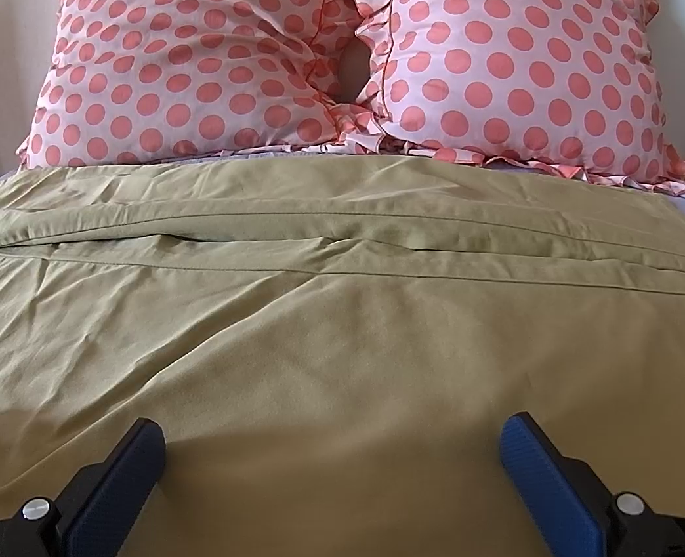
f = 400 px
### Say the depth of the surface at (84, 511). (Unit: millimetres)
59mm

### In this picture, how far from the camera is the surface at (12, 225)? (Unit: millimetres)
223mm

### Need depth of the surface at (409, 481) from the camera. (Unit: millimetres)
102mm

